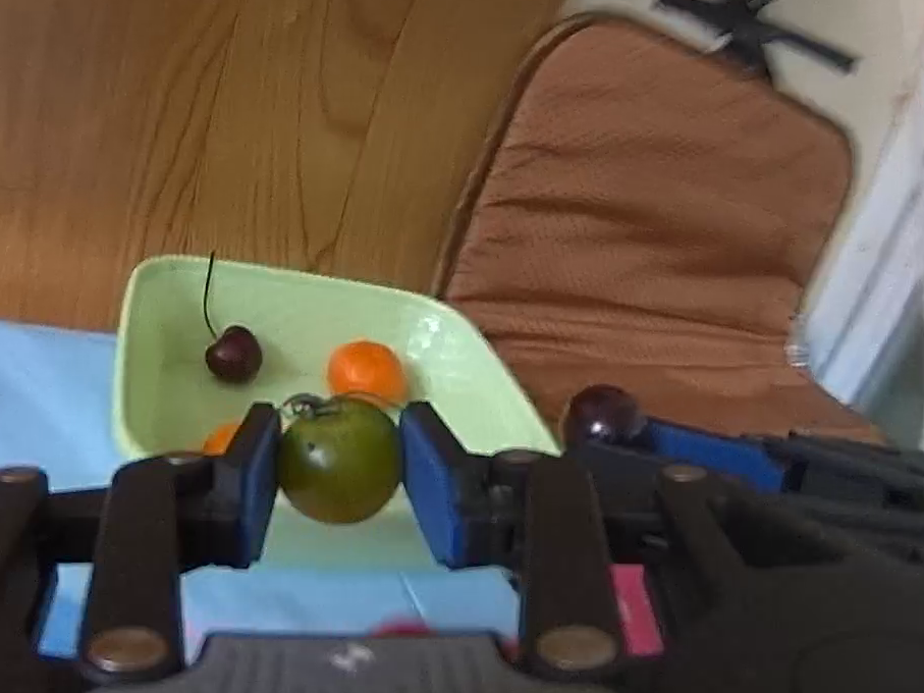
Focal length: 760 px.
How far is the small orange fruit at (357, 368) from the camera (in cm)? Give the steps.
Actual size ~ 4.1 cm
Edges: (328, 360), (408, 382)
Size in pixels = sqrt((408 - 328)**2 + (382 - 360)**2) = 83 px
Distance from the camera = focal length * actual size / size in pixels = 760 * 4.1 / 83 = 37.5 cm
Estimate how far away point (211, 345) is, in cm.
37.1
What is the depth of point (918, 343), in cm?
56.5
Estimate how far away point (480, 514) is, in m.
0.109
